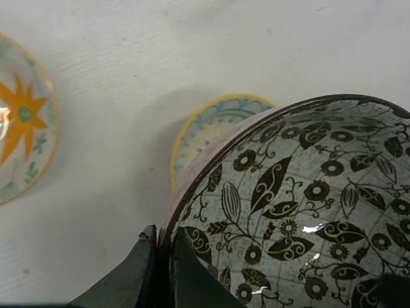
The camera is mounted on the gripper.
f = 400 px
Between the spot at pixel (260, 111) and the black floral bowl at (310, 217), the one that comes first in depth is the black floral bowl at (310, 217).
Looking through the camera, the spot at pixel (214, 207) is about 17 cm away.
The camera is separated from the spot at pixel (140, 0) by 34 cm.
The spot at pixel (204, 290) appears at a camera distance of 8 cm.
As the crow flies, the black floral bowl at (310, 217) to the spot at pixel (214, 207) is 5 cm.
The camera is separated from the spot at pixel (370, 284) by 18 cm.
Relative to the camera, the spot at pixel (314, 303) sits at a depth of 18 cm.
